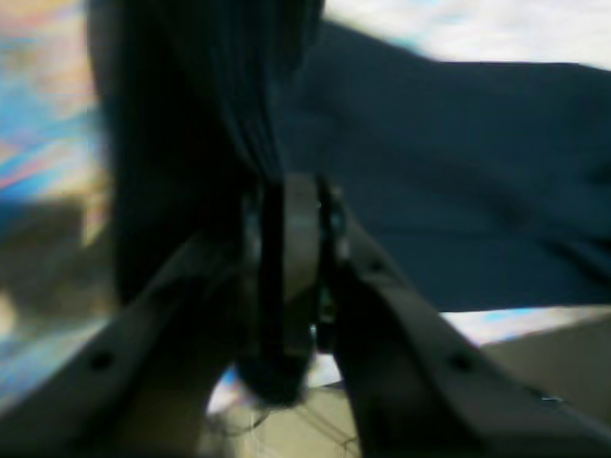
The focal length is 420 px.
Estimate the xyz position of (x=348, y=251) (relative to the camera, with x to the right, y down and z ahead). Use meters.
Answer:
(0.009, 0.005, 0.093)

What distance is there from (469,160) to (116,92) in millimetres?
207

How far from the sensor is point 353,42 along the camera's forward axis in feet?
0.774

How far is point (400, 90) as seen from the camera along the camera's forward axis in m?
0.246

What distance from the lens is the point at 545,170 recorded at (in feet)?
0.956

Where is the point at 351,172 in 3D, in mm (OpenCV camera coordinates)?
(26, -32, 241)

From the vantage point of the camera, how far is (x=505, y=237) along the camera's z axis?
288mm

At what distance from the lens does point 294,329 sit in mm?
101

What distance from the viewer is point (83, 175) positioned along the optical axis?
0.668 feet

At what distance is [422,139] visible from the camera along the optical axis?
0.830 feet

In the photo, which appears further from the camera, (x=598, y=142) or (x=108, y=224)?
(x=598, y=142)

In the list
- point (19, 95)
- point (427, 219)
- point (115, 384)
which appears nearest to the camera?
point (115, 384)

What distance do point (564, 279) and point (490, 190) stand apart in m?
0.100

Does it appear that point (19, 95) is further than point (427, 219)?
No

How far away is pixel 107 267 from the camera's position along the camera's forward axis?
0.212 meters

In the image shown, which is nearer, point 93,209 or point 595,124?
point 93,209

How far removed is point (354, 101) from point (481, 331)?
0.580 ft

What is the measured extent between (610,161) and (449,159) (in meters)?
0.149

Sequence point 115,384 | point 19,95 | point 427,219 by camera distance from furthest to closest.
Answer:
1. point 427,219
2. point 19,95
3. point 115,384

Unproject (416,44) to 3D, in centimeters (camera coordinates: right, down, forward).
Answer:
(6.9, -11.5, 26.1)

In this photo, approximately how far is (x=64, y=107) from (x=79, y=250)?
0.070 metres

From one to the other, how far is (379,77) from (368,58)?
0.042ft

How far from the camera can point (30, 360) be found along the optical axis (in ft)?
0.685
